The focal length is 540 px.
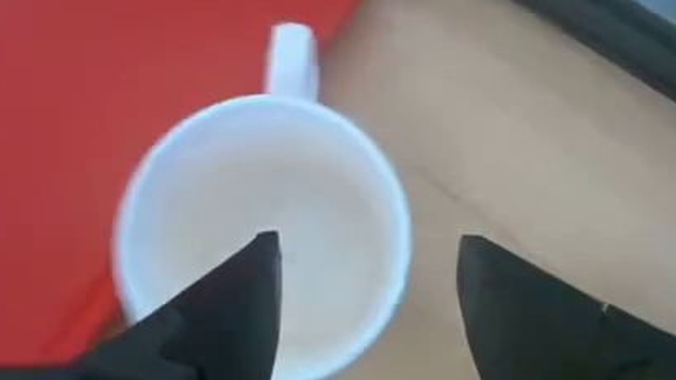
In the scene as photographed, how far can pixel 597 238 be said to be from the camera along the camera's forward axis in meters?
0.251

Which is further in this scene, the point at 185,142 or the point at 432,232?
the point at 432,232

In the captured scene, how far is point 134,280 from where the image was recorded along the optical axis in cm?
15.3

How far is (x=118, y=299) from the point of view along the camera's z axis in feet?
0.737

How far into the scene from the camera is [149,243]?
15.9 centimetres

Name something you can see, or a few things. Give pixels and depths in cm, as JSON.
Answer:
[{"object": "white mug", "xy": [333, 228], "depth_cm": 16.3}]

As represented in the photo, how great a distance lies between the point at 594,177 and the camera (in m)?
0.255

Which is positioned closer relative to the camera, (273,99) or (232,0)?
(273,99)

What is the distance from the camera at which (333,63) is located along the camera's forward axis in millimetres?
263

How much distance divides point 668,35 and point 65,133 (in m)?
0.293

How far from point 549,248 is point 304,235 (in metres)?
0.138

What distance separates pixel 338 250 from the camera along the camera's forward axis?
16.2 cm

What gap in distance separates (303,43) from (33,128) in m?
0.164

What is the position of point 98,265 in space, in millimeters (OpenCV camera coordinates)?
(-111, 35, 244)

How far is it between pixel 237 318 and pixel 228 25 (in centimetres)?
22.3

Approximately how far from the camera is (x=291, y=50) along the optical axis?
7.02 inches

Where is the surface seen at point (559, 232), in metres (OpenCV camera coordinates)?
(0.102, 0.019, 0.251)
